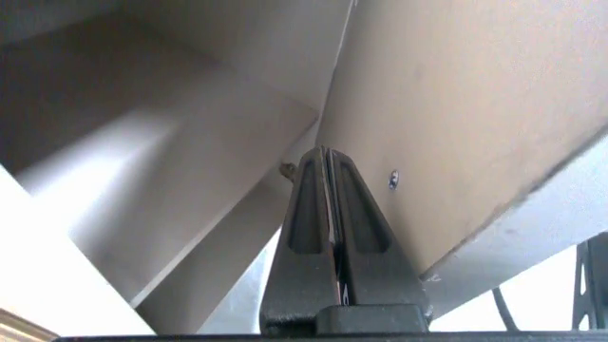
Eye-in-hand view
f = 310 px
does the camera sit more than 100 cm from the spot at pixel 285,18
no
